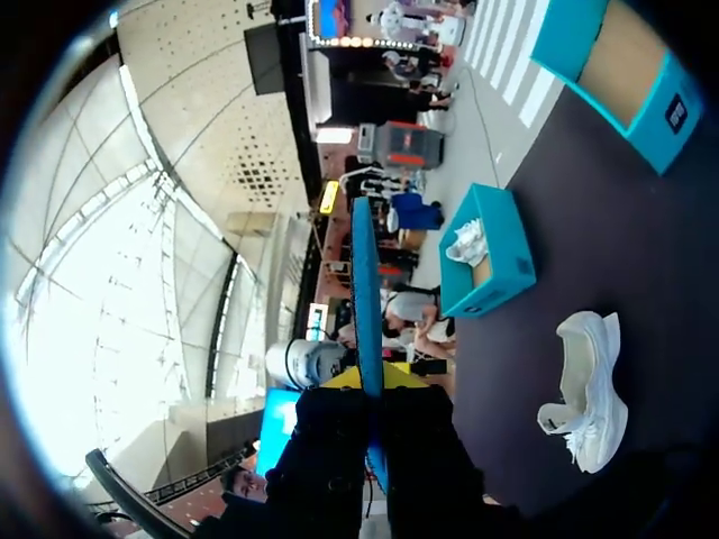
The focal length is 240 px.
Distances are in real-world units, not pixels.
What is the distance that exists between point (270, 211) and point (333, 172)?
2169 millimetres

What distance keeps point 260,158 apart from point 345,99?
252.8cm

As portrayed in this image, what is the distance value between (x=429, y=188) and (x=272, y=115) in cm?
401.9

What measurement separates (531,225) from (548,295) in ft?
0.64

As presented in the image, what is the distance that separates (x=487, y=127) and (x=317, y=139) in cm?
486.2

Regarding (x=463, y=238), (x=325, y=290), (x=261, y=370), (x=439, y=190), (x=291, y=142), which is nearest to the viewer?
(x=463, y=238)

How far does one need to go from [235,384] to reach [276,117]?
6621 mm

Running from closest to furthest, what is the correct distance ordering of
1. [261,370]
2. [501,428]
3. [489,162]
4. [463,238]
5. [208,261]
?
[501,428] < [463,238] < [489,162] < [208,261] < [261,370]

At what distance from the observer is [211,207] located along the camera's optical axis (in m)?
4.70

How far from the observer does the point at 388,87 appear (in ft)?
12.48

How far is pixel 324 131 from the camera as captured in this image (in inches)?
205.33

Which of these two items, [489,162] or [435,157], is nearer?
[489,162]

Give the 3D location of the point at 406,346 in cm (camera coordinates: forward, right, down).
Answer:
(335.4, 45.3, 103.2)

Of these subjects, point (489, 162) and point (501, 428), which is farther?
point (489, 162)

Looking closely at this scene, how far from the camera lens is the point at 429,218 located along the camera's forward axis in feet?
11.95

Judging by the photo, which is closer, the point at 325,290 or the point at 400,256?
the point at 400,256

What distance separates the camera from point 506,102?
1.58m

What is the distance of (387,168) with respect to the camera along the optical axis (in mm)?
4482

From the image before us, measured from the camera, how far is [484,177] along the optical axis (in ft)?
7.35

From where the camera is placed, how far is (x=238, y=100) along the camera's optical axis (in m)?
3.41

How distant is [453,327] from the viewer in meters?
2.02

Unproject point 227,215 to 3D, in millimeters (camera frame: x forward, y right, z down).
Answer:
(5251, -3916, -1621)

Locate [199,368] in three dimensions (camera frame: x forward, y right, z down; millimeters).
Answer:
(3889, -3906, 2062)
